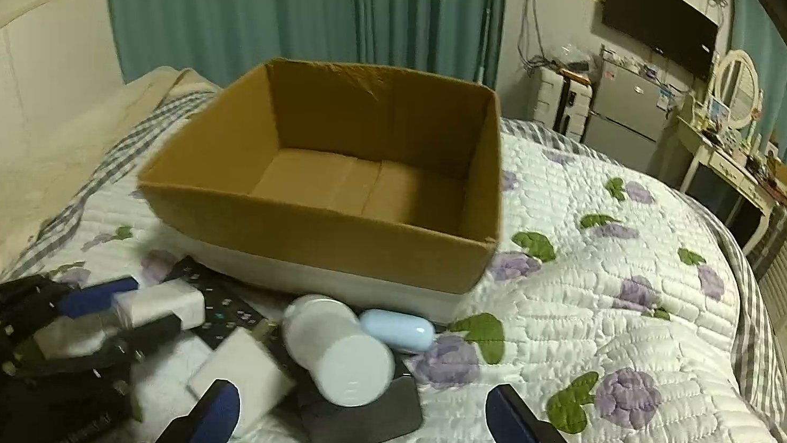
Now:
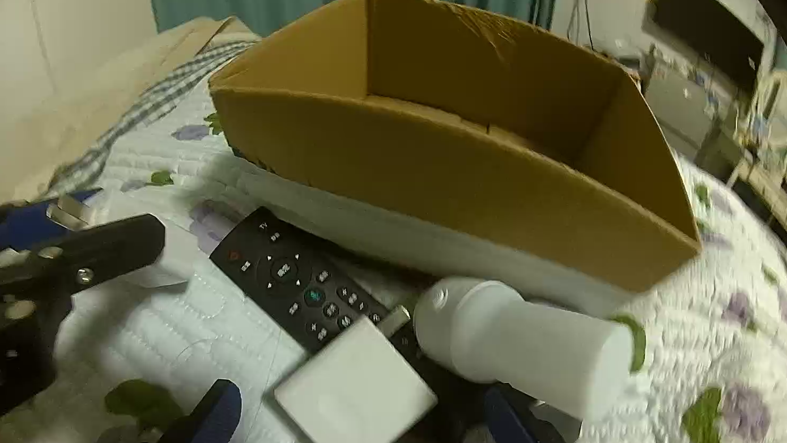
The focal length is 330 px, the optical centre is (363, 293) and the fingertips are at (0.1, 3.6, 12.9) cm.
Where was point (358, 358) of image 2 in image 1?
[228, 357]
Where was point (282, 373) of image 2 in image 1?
[195, 370]
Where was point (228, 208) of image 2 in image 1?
[169, 255]
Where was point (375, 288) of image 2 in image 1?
[266, 307]
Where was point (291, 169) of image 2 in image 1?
[194, 233]
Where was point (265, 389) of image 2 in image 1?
[186, 382]
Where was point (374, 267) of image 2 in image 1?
[265, 292]
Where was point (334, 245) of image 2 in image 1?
[235, 279]
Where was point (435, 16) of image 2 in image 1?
[321, 77]
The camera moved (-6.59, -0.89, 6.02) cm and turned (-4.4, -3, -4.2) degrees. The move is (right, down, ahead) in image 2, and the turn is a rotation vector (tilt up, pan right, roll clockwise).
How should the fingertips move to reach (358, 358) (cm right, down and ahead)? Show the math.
Same point in image 1: (228, 357)
Lens distortion: too large to triangulate
Depth ≈ 12.8 cm
Right of the camera = (x − centre x) × depth / focal length = (358 − 363) × 12.8 / 330 = -0.2 cm
Down from the camera = (y − centre y) × depth / focal length = (358 − 293) × 12.8 / 330 = 2.5 cm
From the fingertips = (right, down, depth) − fingertips = (-0.2, 2.5, 12.8) − (0.1, 3.6, 12.9) = (-0.3, -1.1, -0.1) cm
Between the fingers? maybe
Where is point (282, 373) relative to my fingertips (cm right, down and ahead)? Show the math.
Same point in image 1: (195, 370)
Lens distortion: too large to triangulate
Depth ≈ 14.6 cm
Right of the camera ≈ -3.7 cm
Down from the camera ≈ 3.7 cm
From the fingertips = (right, down, depth) − fingertips = (-3.7, 3.7, 14.6) − (0.1, 3.6, 12.9) = (-3.8, 0.1, 1.7) cm
Between the fingers? no
